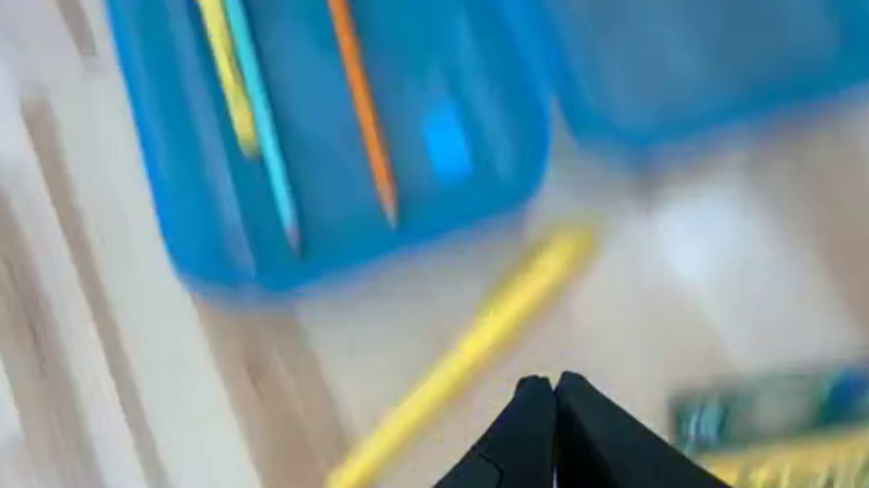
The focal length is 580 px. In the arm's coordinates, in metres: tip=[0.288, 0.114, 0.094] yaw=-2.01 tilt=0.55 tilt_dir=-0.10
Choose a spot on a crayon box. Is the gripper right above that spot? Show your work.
Crayon box: pixel (806, 446)
Spot straight below the gripper: (580, 398)
Error right in the image ≈ 0.066 m
Error up in the image ≈ -0.013 m
Image right, in the arm's axes = (cos(yaw), sin(yaw)) = (cos(-2.01), sin(-2.01)) = (-0.425, -0.905)
Image up, in the arm's axes = (-sin(yaw), cos(yaw)) = (0.905, -0.425)
Move = error right * image right + error up * image up = 0.066 * (-0.425, -0.905) + (-0.013) * (0.905, -0.425) = (-0.040, -0.054) m
Goal = tip + move = (0.288, 0.114) + (-0.040, -0.054) = (0.248, 0.060) m
Distance to move = sqrt((-0.040)^2 + (-0.054)^2) = 0.067 m
Lined up (within 0.02 m)? 0.067 >= 0.02, so no
